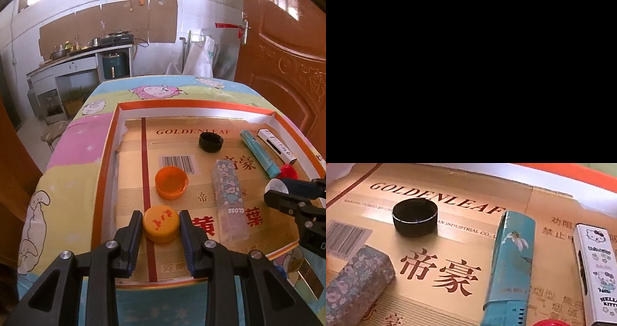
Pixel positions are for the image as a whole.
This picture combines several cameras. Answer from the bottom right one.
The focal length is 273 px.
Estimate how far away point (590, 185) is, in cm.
18.8
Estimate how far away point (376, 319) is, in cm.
14.3
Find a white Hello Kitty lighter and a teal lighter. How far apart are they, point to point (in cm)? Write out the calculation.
White Hello Kitty lighter: at (601, 280), depth ~ 14.1 cm
Teal lighter: at (507, 271), depth ~ 14.3 cm
Offset in the image plane ~ 5.6 cm
Depth offset = 14.3 - 14.1 = 0.2 cm
Distance = sqrt(offset in the image plane**2 + depth offset**2) = sqrt(5.6**2 + 0.2**2) = 5.6 cm
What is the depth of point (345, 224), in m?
0.183
